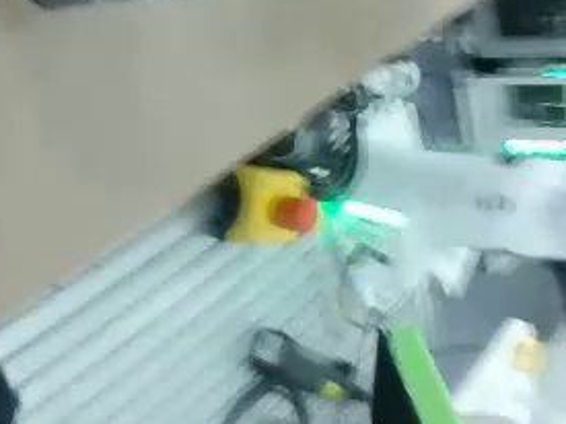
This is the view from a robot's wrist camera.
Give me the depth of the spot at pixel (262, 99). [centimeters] around 60.9 cm
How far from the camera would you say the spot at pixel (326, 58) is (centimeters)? around 66.8 cm
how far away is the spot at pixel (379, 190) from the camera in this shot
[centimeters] around 89.3 cm
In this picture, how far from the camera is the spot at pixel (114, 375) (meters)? around 0.702 m
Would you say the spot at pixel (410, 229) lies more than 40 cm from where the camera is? yes
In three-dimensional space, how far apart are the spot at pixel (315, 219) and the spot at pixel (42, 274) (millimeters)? around 329 mm
